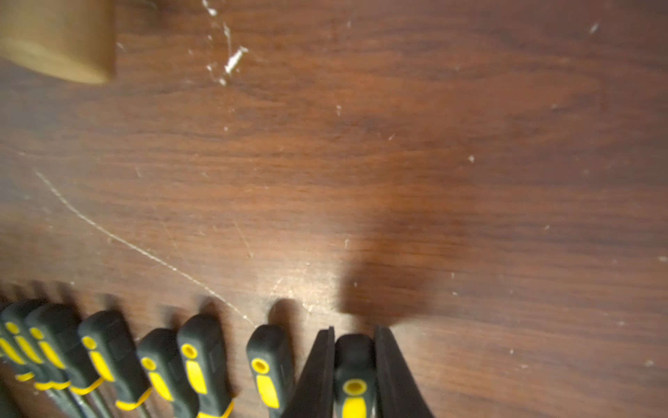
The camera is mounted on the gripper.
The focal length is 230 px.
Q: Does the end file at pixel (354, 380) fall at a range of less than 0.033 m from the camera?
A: No
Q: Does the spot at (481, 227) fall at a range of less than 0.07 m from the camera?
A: No
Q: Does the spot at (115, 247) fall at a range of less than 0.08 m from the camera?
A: No
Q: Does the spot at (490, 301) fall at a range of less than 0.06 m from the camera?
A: No
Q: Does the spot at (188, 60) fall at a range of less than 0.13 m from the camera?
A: Yes
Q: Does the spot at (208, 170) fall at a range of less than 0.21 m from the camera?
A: Yes
